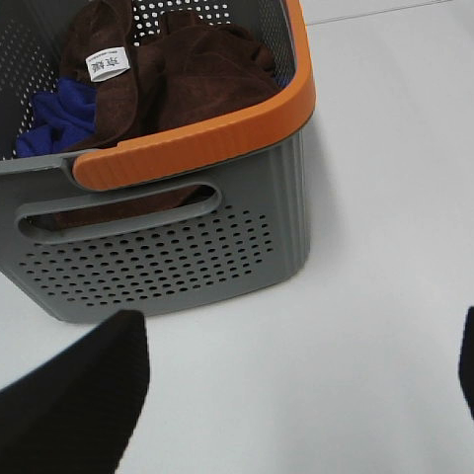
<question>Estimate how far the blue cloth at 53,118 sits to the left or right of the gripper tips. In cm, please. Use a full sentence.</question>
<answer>The TCP must translate sideways to align with the blue cloth at 53,118, by 22.6 cm left.</answer>
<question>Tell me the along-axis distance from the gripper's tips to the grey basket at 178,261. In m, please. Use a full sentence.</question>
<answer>The fingertips would draw level with the grey basket at 178,261 after a forward move of 0.215 m.</answer>
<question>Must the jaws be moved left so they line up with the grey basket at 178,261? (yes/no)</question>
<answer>Yes.</answer>
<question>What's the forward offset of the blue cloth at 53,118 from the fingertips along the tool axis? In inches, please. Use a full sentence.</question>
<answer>In the gripper's forward direction, the gap from the tips to the blue cloth at 53,118 measures 14.2 in.</answer>
